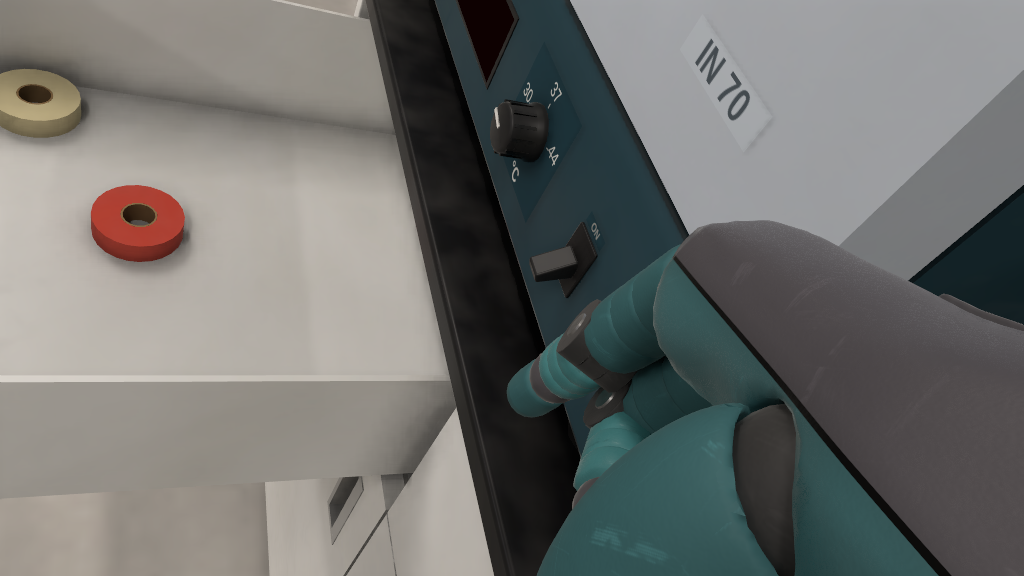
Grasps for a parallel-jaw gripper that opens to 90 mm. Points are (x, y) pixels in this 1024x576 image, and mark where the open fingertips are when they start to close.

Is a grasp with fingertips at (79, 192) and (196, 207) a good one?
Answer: No

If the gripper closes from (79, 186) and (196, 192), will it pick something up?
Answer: No

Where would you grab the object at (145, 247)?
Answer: [[75, 223], [196, 231]]

